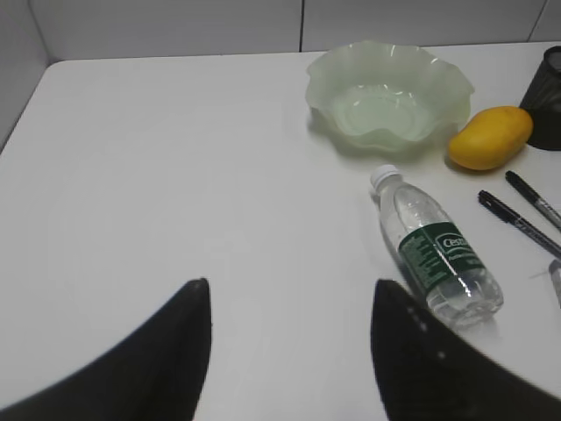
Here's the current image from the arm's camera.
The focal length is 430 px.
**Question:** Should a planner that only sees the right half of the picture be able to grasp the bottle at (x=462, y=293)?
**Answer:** Yes.

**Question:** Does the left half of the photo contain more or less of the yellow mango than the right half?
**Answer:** Less.

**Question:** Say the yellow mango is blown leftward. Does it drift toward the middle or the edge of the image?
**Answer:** The middle.

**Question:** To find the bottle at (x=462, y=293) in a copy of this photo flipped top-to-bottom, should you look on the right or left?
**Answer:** Right.

